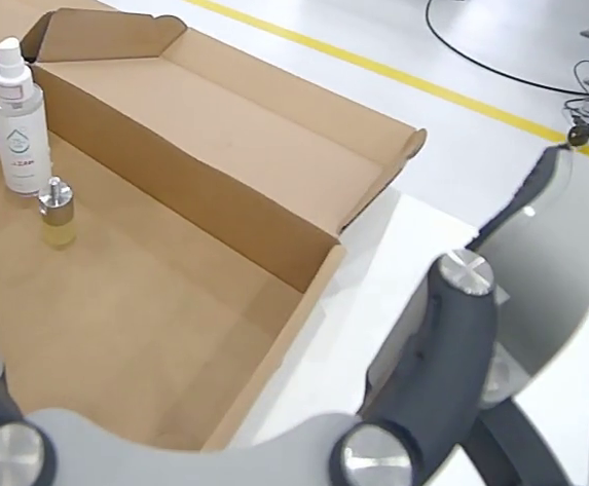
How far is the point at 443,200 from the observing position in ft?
4.914

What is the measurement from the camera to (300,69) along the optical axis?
5.913 ft

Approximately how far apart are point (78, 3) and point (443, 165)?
1.259 m

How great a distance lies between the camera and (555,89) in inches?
84.25

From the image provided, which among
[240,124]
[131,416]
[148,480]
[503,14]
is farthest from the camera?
[503,14]

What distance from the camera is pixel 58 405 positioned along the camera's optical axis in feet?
1.028

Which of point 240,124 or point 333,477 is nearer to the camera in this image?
point 333,477

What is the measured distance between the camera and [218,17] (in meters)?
1.930

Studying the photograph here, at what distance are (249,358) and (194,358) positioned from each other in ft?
0.126

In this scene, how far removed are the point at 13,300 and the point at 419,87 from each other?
5.989 ft

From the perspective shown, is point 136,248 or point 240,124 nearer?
point 136,248

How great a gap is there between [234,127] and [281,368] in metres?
0.226

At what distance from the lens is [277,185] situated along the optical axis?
1.290ft

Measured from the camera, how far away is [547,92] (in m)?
2.139

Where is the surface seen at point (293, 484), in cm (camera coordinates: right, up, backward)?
(-0.1, -2.8, -6.5)

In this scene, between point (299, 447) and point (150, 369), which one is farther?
point (150, 369)

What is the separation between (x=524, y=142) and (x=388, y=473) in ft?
6.397

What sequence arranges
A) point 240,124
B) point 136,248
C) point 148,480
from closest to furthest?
point 148,480 → point 136,248 → point 240,124

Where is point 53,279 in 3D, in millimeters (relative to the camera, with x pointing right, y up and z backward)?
(-182, -30, -362)

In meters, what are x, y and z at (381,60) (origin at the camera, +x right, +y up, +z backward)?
(0.365, 0.754, -2.009)

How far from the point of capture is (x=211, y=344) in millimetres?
367

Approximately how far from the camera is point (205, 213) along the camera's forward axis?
1.360 ft

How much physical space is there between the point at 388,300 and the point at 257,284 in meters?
0.106
